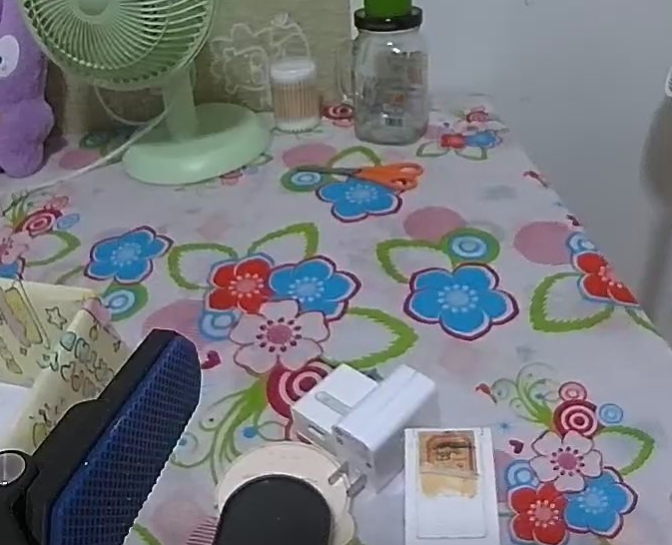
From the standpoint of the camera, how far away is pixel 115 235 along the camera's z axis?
556 millimetres

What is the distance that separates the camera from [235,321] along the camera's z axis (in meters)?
0.448

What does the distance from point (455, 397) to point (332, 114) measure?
0.463m

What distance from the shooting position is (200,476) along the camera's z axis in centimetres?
34.1

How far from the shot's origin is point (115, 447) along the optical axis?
9.0cm

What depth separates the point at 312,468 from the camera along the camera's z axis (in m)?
0.330

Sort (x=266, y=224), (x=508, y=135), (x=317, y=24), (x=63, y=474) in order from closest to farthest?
(x=63, y=474) < (x=266, y=224) < (x=508, y=135) < (x=317, y=24)

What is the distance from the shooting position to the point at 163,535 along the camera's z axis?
0.309m

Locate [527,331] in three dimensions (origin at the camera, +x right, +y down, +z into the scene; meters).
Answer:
(0.129, 0.043, 0.408)

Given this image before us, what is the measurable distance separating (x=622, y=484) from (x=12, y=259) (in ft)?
1.758

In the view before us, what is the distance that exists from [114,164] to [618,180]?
0.724 meters

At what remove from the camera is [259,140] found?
66.8 centimetres

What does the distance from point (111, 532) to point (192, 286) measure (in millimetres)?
408

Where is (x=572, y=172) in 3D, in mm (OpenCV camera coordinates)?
(350, -145, 857)

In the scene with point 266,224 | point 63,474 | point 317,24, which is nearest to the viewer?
point 63,474

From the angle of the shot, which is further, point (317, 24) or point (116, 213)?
point (317, 24)

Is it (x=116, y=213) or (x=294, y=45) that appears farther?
(x=294, y=45)

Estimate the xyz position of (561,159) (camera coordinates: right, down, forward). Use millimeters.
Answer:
(328, -162, 843)

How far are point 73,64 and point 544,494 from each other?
537 mm

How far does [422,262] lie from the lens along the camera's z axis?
0.483 m

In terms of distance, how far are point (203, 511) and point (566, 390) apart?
0.227 meters

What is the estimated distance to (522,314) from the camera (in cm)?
42.2

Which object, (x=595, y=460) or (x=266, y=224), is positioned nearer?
(x=595, y=460)
